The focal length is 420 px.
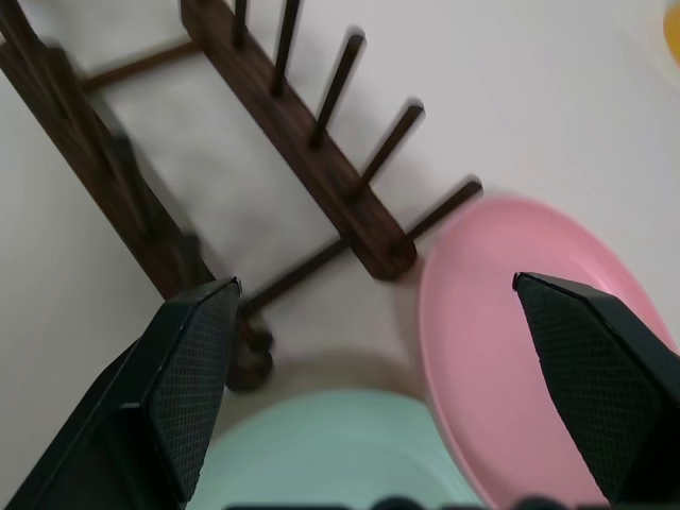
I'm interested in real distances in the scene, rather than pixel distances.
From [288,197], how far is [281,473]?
5.57 inches

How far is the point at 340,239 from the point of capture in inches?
9.21

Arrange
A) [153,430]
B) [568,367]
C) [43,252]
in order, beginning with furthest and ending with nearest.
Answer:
[43,252], [568,367], [153,430]

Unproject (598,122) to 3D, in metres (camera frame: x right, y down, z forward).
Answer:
(0.217, -0.111, 0.345)

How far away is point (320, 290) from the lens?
228 millimetres

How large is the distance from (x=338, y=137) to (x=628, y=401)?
0.22m

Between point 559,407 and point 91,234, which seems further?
point 91,234

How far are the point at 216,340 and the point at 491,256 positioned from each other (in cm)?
21.2

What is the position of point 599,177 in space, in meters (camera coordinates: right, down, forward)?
(0.204, -0.061, 0.324)

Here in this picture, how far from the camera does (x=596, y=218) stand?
30.8 centimetres

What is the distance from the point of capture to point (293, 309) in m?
0.22

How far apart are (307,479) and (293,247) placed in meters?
0.12

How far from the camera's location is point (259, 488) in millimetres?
184

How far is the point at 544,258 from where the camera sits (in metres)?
0.28

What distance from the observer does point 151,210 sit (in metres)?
0.19

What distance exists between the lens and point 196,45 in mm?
244

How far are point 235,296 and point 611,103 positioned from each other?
15.44 inches

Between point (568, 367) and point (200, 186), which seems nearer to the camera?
point (568, 367)

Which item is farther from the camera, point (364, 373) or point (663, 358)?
point (364, 373)

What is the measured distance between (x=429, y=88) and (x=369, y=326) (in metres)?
0.18

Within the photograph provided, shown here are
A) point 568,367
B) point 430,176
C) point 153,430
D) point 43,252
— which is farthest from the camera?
point 430,176

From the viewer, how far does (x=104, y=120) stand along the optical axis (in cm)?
22.0

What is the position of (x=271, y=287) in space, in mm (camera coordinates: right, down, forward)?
(-33, 16, 218)
